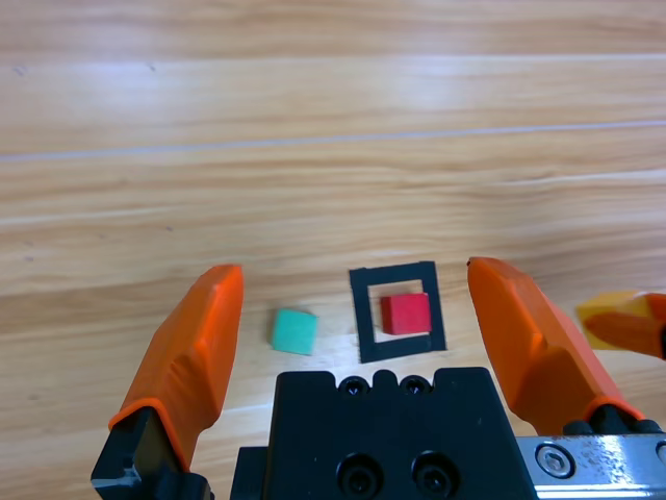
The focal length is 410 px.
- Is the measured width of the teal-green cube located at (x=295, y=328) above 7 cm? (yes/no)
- No
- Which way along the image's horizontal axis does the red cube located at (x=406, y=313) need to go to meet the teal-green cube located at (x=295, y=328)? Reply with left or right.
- Left
